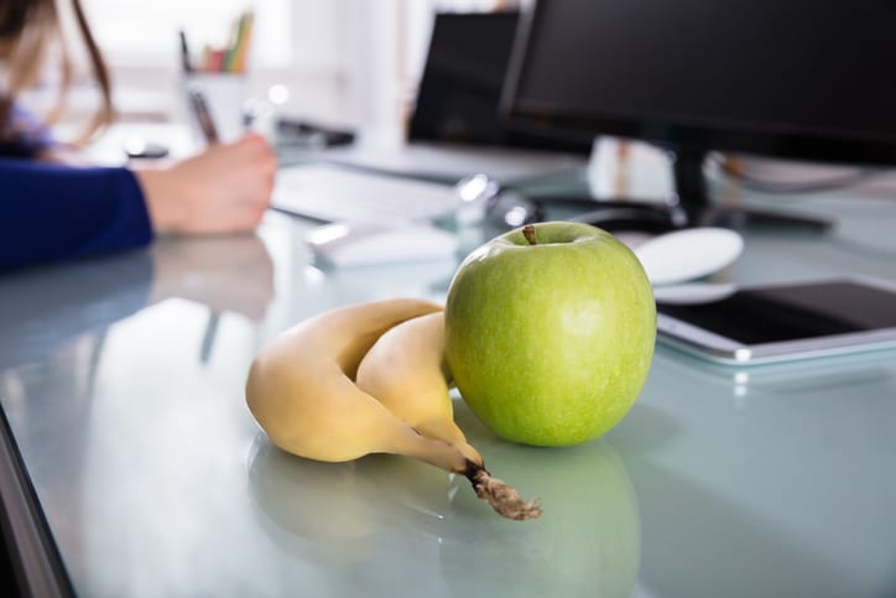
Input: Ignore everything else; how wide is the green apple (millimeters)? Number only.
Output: 77
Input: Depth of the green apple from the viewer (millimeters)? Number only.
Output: 479
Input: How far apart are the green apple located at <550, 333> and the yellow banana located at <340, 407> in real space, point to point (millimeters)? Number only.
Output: 81
